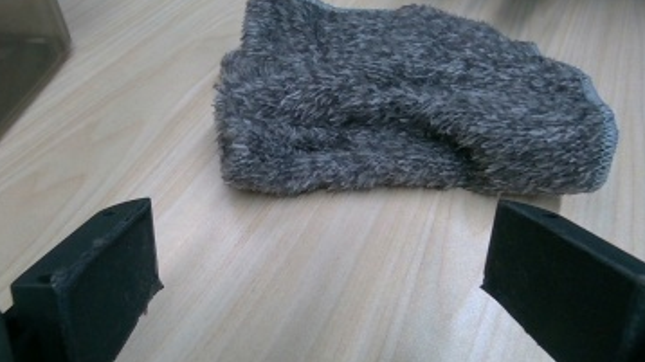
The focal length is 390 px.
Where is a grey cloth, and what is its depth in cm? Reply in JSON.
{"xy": [375, 98], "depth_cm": 16.8}
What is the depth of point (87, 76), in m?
0.231
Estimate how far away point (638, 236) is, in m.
0.156
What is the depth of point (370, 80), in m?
0.173
